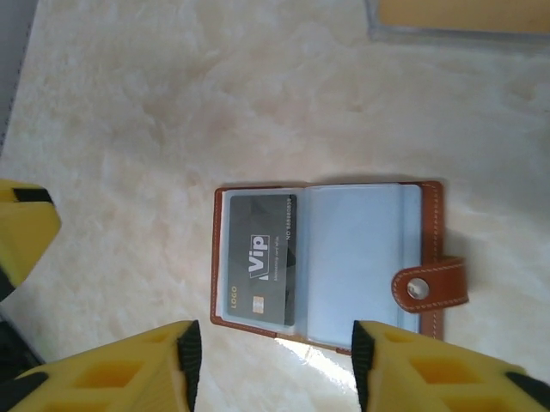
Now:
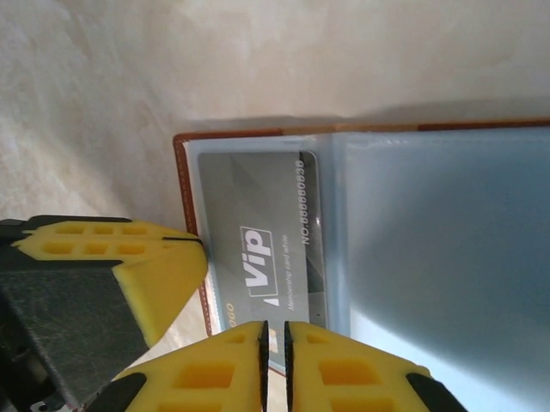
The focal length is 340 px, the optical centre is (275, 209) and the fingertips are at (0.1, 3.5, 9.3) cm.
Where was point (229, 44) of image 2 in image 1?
[256, 148]
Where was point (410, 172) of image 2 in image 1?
[338, 201]
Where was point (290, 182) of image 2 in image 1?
[284, 209]
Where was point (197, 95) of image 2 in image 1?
[233, 170]
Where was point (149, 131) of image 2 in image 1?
[195, 188]
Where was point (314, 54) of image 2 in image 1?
[299, 155]
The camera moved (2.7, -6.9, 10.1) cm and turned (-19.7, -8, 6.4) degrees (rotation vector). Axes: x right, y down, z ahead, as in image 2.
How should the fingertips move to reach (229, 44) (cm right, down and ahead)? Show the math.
Match in image 1: (256, 148)
Lens distortion: small
Corrected for the turn = (256, 148) rotated by (19.7, 8, -6.4) degrees = (290, 14)
Shift in x = 290 - 229 = 61 px
Pixels from centre = 290 - 275 = 15 px
Depth = (focal length * move right - pixels from centre * move ahead) / shift = (340 * 2.7 - 15 * 10.1) / 61 = (918 - 151.5) / 61 = 766.5 / 61 = 12.6 cm
Right of the camera = (x - centre x) * depth / focal length = (229 - 275) * 12.6 / 340 = -1.7 cm
Down from the camera = (y - centre y) * depth / focal length = (44 - 209) * 12.6 / 340 = -6.1 cm
From the fingertips = (right, down, depth) - fingertips = (-1.7, -6.1, 12.6) - (0.1, 3.5, 9.3) = (-1.8, -9.6, 3.3) cm
Between the fingers? no
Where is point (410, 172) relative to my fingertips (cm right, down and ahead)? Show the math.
Match in image 1: (338, 201)
Lens distortion: small
Corrected for the turn = (338, 201) rotated by (19.7, 8, -6.4) degrees = (388, 64)
Shift in y = 64 - 172 = -108 px
Pixels from centre = 64 - 209 = -145 px
Depth = (focal length * move down - pixels from centre * move ahead) / shift = (340 * (-6.9) - (-145) * 10.1) / (-108) = (-2346 - (-1464.5)) / (-108) = -881.5 / (-108) = 8.2 cm
Right of the camera = (x - centre x) * depth / focal length = (410 - 275) * 8.2 / 340 = 3.3 cm
Down from the camera = (y - centre y) * depth / focal length = (172 - 209) * 8.2 / 340 = -0.9 cm
From the fingertips = (right, down, depth) - fingertips = (3.3, -0.9, 8.2) - (0.1, 3.5, 9.3) = (3.2, -4.4, -1.1) cm
Between the fingers? no
